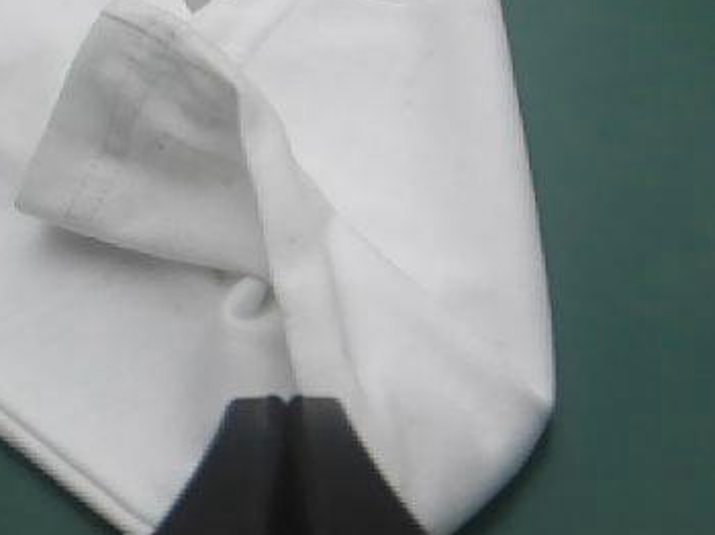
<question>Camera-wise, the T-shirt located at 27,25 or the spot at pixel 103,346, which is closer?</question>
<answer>the spot at pixel 103,346</answer>
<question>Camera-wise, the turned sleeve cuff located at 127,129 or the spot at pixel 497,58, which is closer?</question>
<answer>the turned sleeve cuff located at 127,129</answer>
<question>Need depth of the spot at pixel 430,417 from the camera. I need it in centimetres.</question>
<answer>20.8 centimetres</answer>
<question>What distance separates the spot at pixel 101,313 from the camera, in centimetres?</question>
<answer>23.0 centimetres</answer>
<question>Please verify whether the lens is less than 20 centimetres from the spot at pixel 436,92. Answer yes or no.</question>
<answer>no</answer>
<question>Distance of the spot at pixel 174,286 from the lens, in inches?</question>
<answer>9.3 inches</answer>
